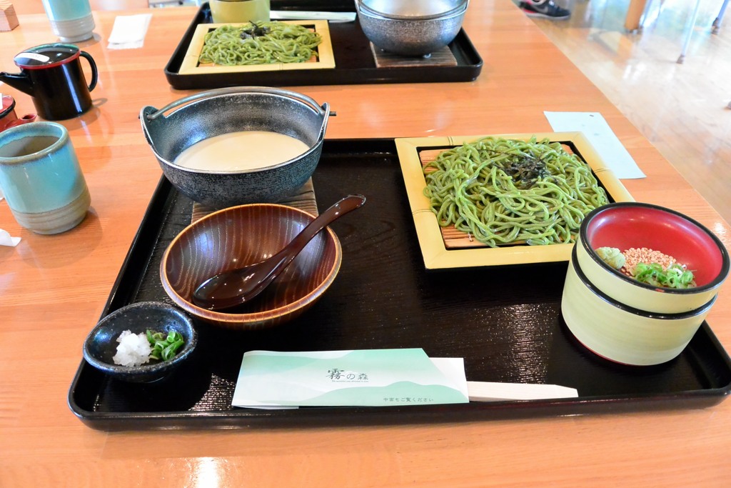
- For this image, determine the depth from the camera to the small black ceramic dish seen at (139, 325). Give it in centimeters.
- Somewhere near 44.8 centimeters.
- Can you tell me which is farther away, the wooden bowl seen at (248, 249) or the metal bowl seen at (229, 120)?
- It's the metal bowl.
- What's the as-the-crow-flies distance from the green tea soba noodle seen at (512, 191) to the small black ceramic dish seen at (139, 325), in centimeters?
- About 29.6 centimeters.
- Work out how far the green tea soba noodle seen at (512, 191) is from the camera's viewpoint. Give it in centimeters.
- The depth is 54.6 centimeters.
